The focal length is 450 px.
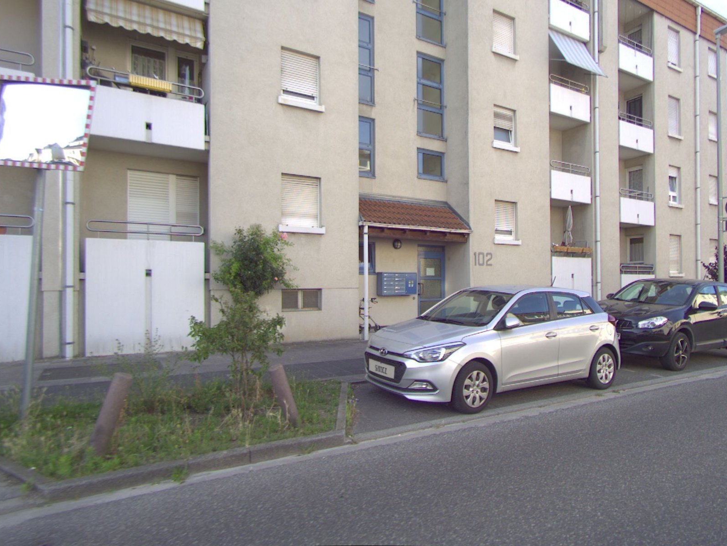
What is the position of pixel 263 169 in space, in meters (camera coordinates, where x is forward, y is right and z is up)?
(9.85, -2.20, 2.16)

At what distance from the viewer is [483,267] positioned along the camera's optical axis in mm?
13110

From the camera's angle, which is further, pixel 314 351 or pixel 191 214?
pixel 191 214

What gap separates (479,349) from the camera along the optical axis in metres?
5.31

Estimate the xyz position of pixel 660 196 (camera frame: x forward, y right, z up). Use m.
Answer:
(18.13, 12.09, 3.00)

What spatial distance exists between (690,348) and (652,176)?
10428mm

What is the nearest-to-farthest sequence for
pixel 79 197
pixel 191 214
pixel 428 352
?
pixel 428 352, pixel 79 197, pixel 191 214

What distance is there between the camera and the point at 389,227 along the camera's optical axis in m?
12.1

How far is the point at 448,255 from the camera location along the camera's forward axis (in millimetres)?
13491

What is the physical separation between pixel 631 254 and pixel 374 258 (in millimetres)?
12584

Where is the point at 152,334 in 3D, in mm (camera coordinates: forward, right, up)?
(8683, -4072, -1147)

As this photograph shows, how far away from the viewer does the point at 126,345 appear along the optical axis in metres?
8.46

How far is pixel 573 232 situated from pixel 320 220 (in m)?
10.4

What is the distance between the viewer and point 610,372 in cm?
696

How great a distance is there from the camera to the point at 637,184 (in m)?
18.4

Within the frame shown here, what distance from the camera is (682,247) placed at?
19.0m

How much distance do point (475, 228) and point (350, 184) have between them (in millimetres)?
4216

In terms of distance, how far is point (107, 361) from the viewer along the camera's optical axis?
787cm

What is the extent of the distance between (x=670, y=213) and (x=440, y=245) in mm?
11716

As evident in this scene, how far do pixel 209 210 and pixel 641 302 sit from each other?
865 cm

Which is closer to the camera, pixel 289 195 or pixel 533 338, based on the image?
pixel 533 338

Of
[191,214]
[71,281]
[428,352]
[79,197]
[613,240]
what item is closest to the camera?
[428,352]

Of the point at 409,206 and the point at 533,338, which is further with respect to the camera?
the point at 409,206
